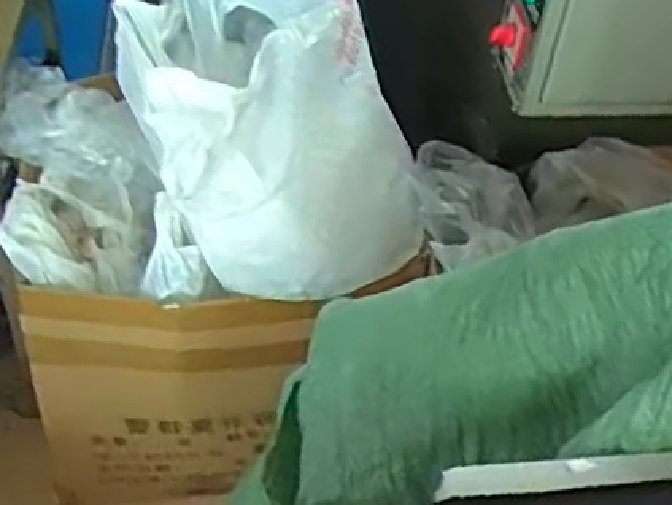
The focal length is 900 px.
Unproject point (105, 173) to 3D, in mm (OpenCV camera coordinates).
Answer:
(-330, -113, 1297)

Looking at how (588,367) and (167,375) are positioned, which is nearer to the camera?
(588,367)

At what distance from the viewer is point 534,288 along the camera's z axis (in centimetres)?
69.8

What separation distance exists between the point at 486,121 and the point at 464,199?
0.321 metres

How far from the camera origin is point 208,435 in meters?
1.451

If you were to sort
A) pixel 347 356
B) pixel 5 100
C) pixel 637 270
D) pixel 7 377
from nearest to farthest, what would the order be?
pixel 637 270 → pixel 347 356 → pixel 5 100 → pixel 7 377

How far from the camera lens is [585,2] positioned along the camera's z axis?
103.4 cm

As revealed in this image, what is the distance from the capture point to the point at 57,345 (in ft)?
4.115

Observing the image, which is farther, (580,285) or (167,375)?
(167,375)

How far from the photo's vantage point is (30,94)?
1.261m

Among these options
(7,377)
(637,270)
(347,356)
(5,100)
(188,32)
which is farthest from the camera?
(7,377)

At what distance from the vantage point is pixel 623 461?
0.590 metres

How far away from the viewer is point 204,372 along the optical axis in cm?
130.5

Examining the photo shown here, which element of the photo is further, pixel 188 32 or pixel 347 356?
pixel 188 32

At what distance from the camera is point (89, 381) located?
1.309m

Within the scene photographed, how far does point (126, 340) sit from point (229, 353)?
14.3 cm

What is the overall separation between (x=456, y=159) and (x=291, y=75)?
371 millimetres

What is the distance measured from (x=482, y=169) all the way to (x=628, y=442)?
785 millimetres

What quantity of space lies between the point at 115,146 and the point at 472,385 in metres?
0.733

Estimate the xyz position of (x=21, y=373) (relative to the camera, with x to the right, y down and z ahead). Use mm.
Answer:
(-537, 207, 1560)

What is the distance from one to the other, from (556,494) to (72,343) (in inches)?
33.10

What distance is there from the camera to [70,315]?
119.2 cm

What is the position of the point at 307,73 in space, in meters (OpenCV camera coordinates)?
(-0.035, -0.218, 1.095)
